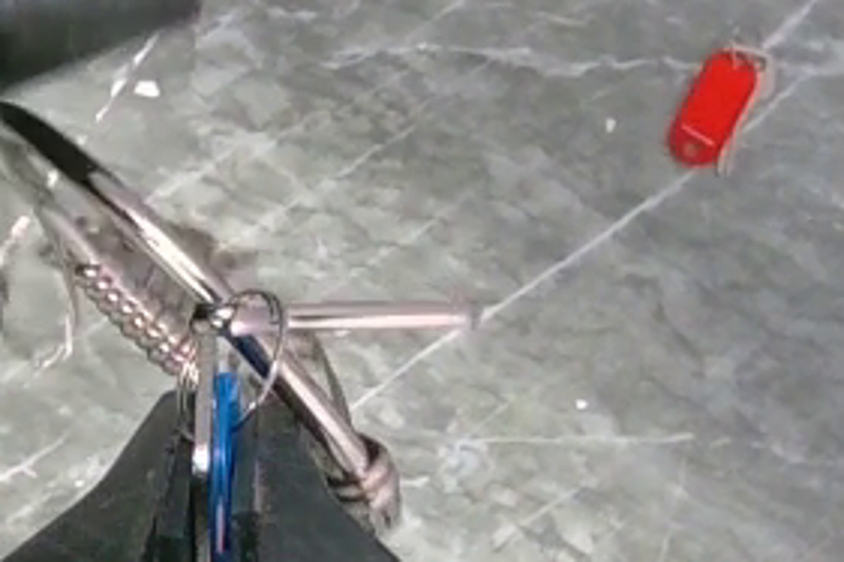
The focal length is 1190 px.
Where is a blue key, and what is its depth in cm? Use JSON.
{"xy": [229, 464], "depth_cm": 11.9}
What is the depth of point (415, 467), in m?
0.44
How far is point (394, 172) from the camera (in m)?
0.45
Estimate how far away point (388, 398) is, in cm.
44.1
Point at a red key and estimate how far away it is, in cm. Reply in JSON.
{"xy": [713, 106], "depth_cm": 45.7}
